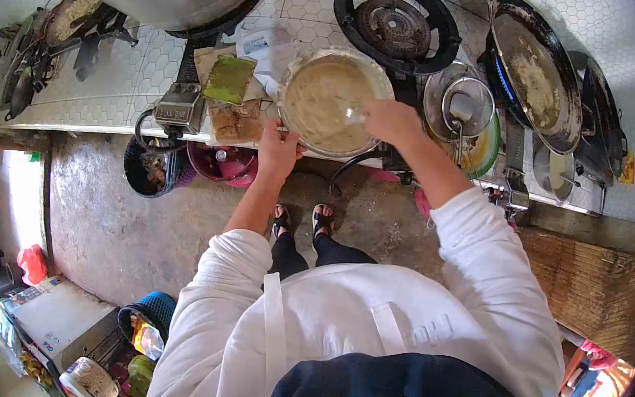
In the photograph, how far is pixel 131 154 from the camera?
2.920ft

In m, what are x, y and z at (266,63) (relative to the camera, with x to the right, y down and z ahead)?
(-0.121, -0.328, 0.525)

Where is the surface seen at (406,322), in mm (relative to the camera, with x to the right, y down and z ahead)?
(93, 129, 220)

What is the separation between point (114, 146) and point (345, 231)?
152.3 centimetres

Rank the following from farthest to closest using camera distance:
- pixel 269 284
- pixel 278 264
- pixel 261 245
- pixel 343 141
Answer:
pixel 278 264 → pixel 343 141 → pixel 261 245 → pixel 269 284

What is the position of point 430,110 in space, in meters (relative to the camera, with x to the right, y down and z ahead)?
(0.277, -0.210, 0.528)

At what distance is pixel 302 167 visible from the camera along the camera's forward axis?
1259 millimetres

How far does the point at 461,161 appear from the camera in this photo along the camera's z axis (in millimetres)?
564

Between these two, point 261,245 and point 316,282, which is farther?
point 261,245

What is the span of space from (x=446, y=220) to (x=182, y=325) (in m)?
0.383

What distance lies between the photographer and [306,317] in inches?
9.12

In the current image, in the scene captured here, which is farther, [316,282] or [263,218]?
[263,218]

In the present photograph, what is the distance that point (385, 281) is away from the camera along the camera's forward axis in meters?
0.270

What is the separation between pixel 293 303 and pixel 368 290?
8.5 centimetres

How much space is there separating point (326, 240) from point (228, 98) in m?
0.867

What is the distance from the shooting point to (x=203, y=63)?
0.465 meters

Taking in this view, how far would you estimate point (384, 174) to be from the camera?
3.517ft

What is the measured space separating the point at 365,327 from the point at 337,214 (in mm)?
1037

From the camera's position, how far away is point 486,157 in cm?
57.8

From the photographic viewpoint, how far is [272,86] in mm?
521

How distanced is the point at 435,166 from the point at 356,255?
37.45 inches

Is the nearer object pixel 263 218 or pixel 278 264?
pixel 263 218

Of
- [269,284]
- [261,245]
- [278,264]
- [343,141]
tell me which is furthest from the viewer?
[278,264]
